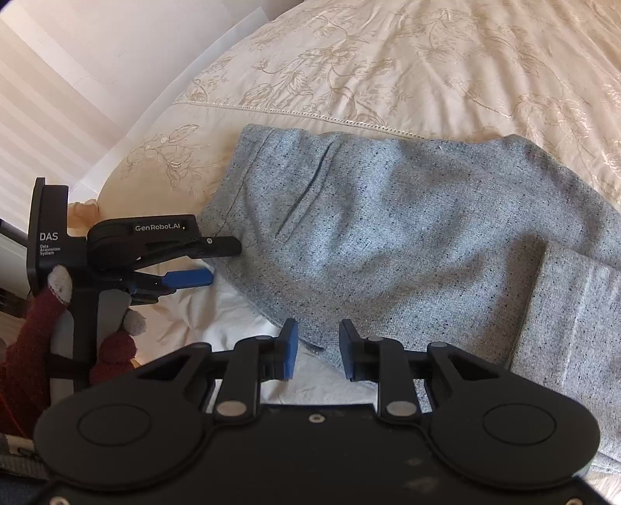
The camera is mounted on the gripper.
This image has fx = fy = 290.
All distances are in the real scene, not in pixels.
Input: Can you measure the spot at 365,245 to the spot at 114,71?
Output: 116.3 cm.
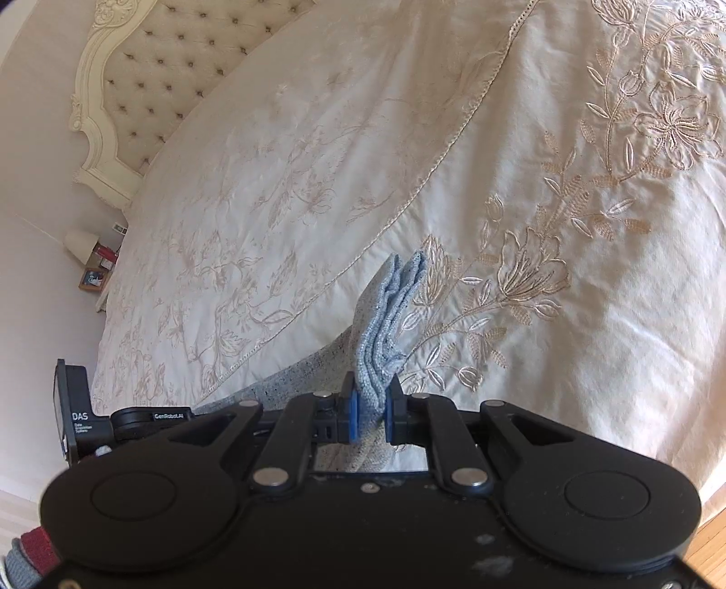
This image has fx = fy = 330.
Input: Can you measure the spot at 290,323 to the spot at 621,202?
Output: 32.2 cm.
